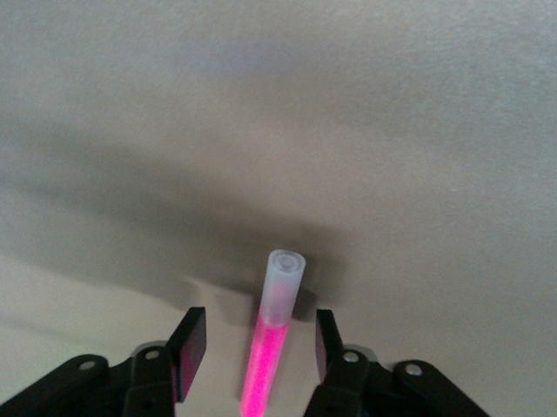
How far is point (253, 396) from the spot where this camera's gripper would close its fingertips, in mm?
49

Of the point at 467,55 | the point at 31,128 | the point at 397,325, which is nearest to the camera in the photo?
the point at 467,55

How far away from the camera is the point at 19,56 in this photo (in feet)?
0.365

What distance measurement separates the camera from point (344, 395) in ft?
0.289

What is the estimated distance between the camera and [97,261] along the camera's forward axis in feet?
0.525

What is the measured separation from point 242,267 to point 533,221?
11.7 cm

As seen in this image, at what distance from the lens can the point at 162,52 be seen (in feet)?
0.348

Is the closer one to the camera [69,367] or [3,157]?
[69,367]

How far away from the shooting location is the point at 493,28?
0.094 metres

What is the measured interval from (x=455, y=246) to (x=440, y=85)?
6.5 centimetres

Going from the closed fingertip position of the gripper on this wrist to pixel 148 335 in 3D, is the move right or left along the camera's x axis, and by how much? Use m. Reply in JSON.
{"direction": "left", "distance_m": 0.064}

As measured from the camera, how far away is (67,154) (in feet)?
0.426

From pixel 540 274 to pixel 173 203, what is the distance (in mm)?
154

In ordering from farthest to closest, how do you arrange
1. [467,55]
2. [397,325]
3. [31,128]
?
[397,325] → [31,128] → [467,55]

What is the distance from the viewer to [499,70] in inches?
3.91

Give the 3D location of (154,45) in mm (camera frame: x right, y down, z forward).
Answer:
(-40, -52, 105)

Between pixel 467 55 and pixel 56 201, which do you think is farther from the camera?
pixel 56 201

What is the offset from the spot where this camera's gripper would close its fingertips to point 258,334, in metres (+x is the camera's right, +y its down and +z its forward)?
(-0.001, -0.003, 0.000)

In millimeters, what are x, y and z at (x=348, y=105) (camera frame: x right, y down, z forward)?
(22, -35, 109)

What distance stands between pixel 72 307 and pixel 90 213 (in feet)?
0.228

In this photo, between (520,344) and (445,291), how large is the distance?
0.054m

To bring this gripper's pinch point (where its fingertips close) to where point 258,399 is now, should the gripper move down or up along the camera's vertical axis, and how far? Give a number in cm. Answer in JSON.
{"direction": "down", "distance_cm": 4.4}

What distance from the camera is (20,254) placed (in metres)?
0.163

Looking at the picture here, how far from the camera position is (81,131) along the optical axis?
0.124 meters

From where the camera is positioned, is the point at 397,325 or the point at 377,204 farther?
the point at 397,325

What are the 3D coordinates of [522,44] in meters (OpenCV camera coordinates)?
(0.069, -0.048, 0.095)

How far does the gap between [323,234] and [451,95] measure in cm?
6.7
